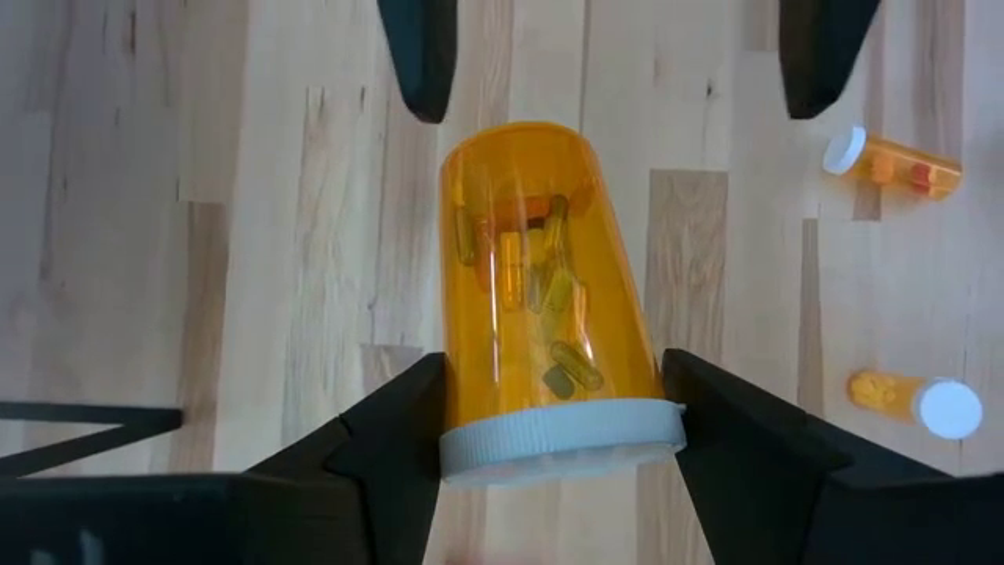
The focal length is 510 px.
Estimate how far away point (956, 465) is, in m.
0.286
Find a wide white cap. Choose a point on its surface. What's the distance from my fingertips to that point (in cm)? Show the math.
Where the fingertips would meet: pixel (554, 376), depth ≈ 11.0 cm
Wide white cap: pixel (949, 407), depth ≈ 23.0 cm
Ahead = object depth - fingertip depth = 23.0 - 11.0 = 12.0 cm
Right of the fingertips ≈ 19.3 cm
Down from the fingertips ≈ 3.6 cm
Distance = sqrt(ahead^2 + right^2 + down^2) = sqrt(12.0^2 + 19.3^2 + 3.6^2) = 23.0 cm
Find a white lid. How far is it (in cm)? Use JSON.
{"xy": [581, 438], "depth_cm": 7.5}
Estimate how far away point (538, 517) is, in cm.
30.4
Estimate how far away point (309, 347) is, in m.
0.319
